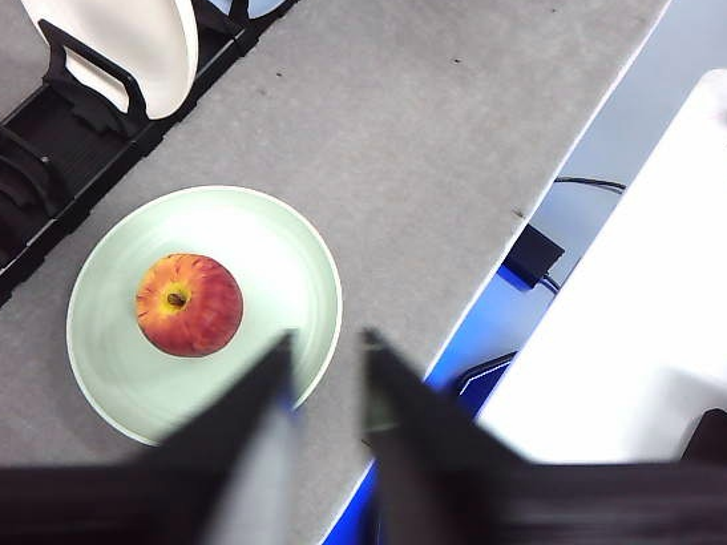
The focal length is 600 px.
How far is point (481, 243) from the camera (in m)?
0.484
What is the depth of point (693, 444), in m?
0.417
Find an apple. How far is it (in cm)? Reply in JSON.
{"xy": [189, 303], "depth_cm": 39.9}
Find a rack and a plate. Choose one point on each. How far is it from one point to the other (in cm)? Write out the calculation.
Rack: at (28, 173), depth ≈ 48.9 cm
Plate: at (281, 267), depth ≈ 46.9 cm
Offset across the image ≈ 21.8 cm
Depth offset = 48.9 - 46.9 = 2.0 cm
Total distance = √(offset across the image² + depth offset²) = √(21.8² + 2.0²) = 21.9 cm
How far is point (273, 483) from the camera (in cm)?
9.7
